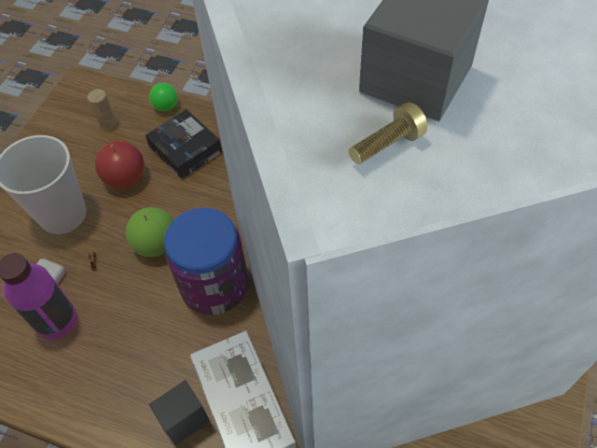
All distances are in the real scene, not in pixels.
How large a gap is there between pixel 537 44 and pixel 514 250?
123 millimetres

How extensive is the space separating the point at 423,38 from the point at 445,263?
116mm

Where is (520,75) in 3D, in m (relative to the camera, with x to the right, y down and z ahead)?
(0.124, -0.083, 0.362)

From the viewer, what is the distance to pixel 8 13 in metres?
2.006

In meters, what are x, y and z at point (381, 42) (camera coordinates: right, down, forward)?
(0.042, -0.090, 0.321)

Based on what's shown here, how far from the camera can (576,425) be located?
67.7 cm

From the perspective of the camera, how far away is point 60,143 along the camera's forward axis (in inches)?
30.31

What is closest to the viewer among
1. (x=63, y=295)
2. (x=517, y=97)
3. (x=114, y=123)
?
(x=517, y=97)

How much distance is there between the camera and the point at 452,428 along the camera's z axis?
679 mm

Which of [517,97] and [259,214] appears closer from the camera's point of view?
[517,97]

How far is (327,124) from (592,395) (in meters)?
1.185

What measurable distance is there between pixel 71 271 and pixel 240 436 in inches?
12.83

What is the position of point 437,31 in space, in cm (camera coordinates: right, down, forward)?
(6.7, -9.4, 31.4)

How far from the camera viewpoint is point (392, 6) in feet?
1.065

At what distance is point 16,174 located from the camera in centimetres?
78.9

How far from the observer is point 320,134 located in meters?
0.343

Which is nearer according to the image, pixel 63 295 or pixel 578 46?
pixel 578 46

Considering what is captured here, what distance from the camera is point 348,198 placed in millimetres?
320

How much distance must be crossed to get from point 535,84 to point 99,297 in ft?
1.915

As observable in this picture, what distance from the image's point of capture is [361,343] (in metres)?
0.401

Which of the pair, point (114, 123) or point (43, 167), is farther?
point (114, 123)

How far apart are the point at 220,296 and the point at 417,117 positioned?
1.452ft

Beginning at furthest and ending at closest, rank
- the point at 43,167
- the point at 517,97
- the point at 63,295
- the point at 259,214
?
the point at 43,167, the point at 63,295, the point at 259,214, the point at 517,97
